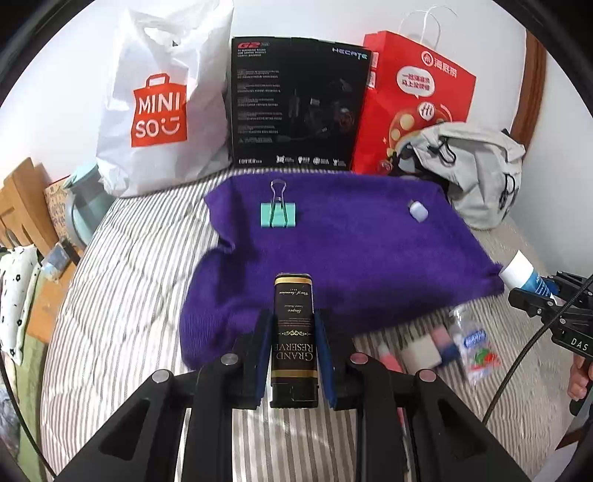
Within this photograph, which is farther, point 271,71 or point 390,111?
point 390,111

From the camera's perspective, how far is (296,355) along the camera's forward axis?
10.6cm

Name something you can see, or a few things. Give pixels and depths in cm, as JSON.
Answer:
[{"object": "purple towel", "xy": [352, 252], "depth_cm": 25.0}, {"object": "green binder clip", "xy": [279, 214], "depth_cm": 26.5}, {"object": "pale cap", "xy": [418, 211], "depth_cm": 29.3}, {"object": "black Grand Reserve bottle", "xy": [295, 334], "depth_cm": 11.2}, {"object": "striped bed", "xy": [122, 304], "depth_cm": 19.0}, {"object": "leftover clutter", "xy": [445, 349], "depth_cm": 15.1}]

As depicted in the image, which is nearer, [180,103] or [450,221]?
[180,103]

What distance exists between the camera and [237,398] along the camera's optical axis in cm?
6.5

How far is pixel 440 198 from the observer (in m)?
0.302

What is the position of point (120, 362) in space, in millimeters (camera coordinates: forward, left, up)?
(150, 161, -98)

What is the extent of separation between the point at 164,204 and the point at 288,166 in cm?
21.7

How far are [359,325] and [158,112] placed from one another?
1.104ft

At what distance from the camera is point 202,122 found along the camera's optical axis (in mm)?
261

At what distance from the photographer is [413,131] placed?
0.994 feet

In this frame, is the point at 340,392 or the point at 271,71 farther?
the point at 271,71

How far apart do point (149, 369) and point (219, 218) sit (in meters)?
0.166

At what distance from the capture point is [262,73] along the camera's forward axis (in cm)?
24.9

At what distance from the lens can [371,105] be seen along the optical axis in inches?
11.30

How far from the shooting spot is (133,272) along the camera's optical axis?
0.220 meters

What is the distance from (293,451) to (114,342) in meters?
0.190

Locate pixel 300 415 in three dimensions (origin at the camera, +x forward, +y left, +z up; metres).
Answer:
(0.143, -0.006, -0.120)
